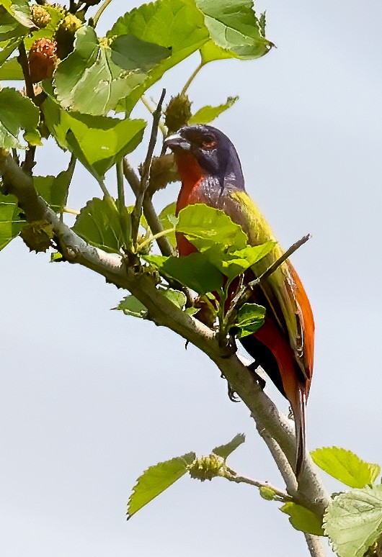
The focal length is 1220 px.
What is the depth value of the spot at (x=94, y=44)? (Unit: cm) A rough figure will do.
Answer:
41 centimetres
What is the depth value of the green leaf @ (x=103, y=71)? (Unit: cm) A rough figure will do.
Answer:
41 centimetres
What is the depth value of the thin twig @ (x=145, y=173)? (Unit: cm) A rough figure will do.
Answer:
42 centimetres
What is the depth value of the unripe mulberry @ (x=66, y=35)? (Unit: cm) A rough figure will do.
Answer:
42 centimetres
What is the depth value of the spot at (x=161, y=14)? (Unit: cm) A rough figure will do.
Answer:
43 centimetres
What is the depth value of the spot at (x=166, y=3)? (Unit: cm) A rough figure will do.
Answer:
43 centimetres
